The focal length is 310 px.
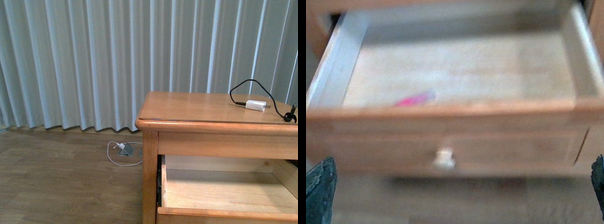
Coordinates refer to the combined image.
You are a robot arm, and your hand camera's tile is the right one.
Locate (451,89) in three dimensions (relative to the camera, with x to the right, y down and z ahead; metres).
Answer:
(-0.006, -0.033, 0.451)

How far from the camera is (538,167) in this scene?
1.242 feet

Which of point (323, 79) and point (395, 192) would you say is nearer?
point (323, 79)

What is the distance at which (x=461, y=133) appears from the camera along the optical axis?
320mm

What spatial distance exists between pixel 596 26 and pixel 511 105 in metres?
0.219

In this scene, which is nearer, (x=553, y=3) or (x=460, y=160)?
(x=460, y=160)

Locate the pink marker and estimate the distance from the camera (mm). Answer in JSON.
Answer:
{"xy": [414, 99], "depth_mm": 448}

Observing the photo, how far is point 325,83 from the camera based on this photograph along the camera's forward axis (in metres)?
0.410

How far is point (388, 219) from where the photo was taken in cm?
65.6

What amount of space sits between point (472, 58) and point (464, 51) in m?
0.021

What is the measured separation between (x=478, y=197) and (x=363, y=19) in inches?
16.55

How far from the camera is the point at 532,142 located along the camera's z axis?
13.01 inches

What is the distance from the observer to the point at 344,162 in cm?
39.6

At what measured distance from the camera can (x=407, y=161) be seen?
15.09 inches

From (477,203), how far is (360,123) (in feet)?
1.332

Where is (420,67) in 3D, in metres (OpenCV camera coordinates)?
(-0.053, -0.070, 0.482)

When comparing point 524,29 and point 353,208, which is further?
point 353,208

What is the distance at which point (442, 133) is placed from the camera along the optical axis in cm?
32.2
